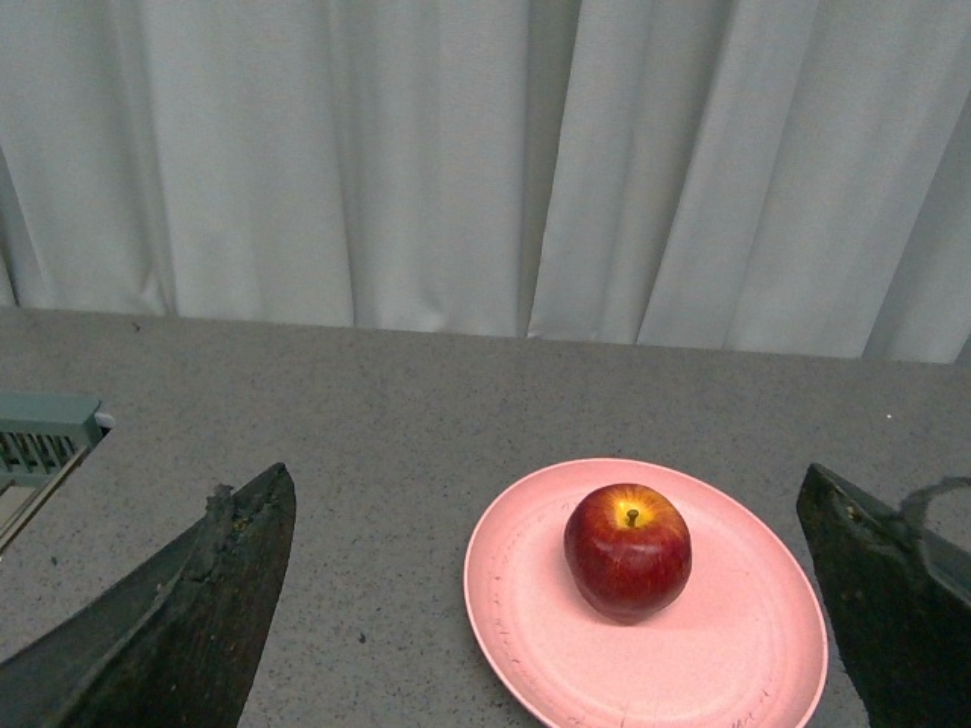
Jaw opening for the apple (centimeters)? 7.6 centimeters
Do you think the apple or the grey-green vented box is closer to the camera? the apple
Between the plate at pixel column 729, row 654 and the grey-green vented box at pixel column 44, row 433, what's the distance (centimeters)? 58.5 centimeters
